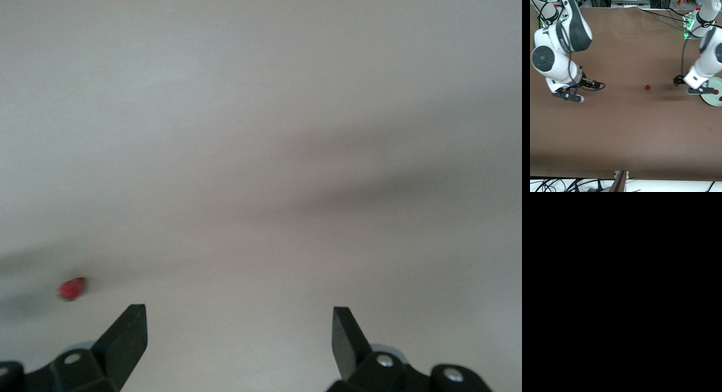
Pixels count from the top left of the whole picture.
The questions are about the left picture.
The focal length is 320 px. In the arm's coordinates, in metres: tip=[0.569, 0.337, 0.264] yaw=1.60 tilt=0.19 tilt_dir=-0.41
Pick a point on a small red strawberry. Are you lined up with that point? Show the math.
Small red strawberry: pixel (73, 288)
Going straight down, the gripper lands at: (269, 184)
Error right in the picture ≈ -0.294 m
Error up in the picture ≈ -0.154 m
Picture right, in the arm's axes = (cos(yaw), sin(yaw)) = (cos(1.60), sin(1.60)) = (-0.029, 1.000)
Picture up, in the arm's axes = (-sin(yaw), cos(yaw)) = (-1.000, -0.029)
Move = error right × picture right + error up × picture up = -0.294 × (-0.029, 1.000) + (-0.154) × (-1.000, -0.029) = (0.163, -0.290) m
Target = tip + move = (0.569, 0.337) + (0.163, -0.290) = (0.732, 0.047) m
Length of the move = √(0.163² + (-0.290)²) = 0.333 m
Lined up (within 0.02 m)? 0.333 ≥ 0.02, so no
